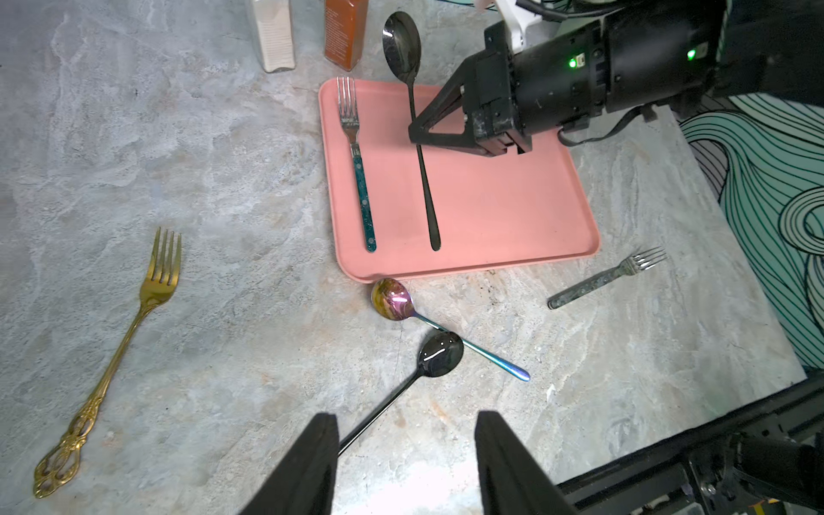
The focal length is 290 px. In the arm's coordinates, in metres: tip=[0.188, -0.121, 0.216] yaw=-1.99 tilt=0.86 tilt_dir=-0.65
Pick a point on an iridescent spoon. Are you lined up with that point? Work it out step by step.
Iridescent spoon: at (390, 294)
Spot straight below the gripper: (353, 392)
Gap right in the picture ≈ 0.030 m
Gap up in the picture ≈ 0.089 m
Picture right, in the arm's axes = (cos(yaw), sin(yaw)) = (cos(-1.99), sin(-1.99)) = (-0.407, -0.913)
Picture up, in the arm's axes = (-sin(yaw), cos(yaw)) = (0.913, -0.407)
Move = gap right × picture right + gap up × picture up = 0.030 × (-0.407, -0.913) + 0.089 × (0.913, -0.407) = (0.069, -0.064) m
New position = tip + move = (0.188, -0.121) + (0.069, -0.064) = (0.257, -0.185) m
Distance to move = √(0.069² + (-0.064)²) = 0.094 m
Lined up (within 0.02 m)? 0.094 ≥ 0.02, so no
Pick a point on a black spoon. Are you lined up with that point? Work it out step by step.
Black spoon: at (442, 352)
Spot straight below the gripper: (353, 392)
Gap right in the picture ≈ 0.088 m
Gap up in the picture ≈ 0.035 m
Picture right, in the arm's axes = (cos(yaw), sin(yaw)) = (cos(-1.99), sin(-1.99)) = (-0.407, -0.913)
Picture up, in the arm's axes = (-sin(yaw), cos(yaw)) = (0.913, -0.407)
Move = gap right × picture right + gap up × picture up = 0.088 × (-0.407, -0.913) + 0.035 × (0.913, -0.407) = (-0.004, -0.095) m
New position = tip + move = (0.188, -0.121) + (-0.004, -0.095) = (0.184, -0.216) m
Distance to move = √((-0.004)² + (-0.095)²) = 0.095 m
Lined up (within 0.02 m)? 0.095 ≥ 0.02, so no
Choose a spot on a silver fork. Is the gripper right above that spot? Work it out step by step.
Silver fork: at (347, 99)
Spot straight below the gripper: (353, 392)
Gap right in the picture ≈ -0.030 m
Gap up in the picture ≈ 0.338 m
Picture right, in the arm's axes = (cos(yaw), sin(yaw)) = (cos(-1.99), sin(-1.99)) = (-0.407, -0.913)
Picture up, in the arm's axes = (-sin(yaw), cos(yaw)) = (0.913, -0.407)
Move = gap right × picture right + gap up × picture up = -0.030 × (-0.407, -0.913) + 0.338 × (0.913, -0.407) = (0.321, -0.110) m
New position = tip + move = (0.188, -0.121) + (0.321, -0.110) = (0.509, -0.231) m
Distance to move = √(0.321² + (-0.110)²) = 0.339 m
Lined up (within 0.02 m)? 0.339 ≥ 0.02, so no
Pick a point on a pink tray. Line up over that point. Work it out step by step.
Pink tray: at (513, 213)
Spot straight below the gripper: (353, 392)
Gap right in the picture ≈ 0.209 m
Gap up in the picture ≈ 0.216 m
Picture right, in the arm's axes = (cos(yaw), sin(yaw)) = (cos(-1.99), sin(-1.99)) = (-0.407, -0.913)
Picture up, in the arm's axes = (-sin(yaw), cos(yaw)) = (0.913, -0.407)
Move = gap right × picture right + gap up × picture up = 0.209 × (-0.407, -0.913) + 0.216 × (0.913, -0.407) = (0.112, -0.279) m
New position = tip + move = (0.188, -0.121) + (0.112, -0.279) = (0.300, -0.400) m
Distance to move = √(0.112² + (-0.279)²) = 0.301 m
Lined up before moving (within 0.02 m)? 0.301 ≥ 0.02, so no
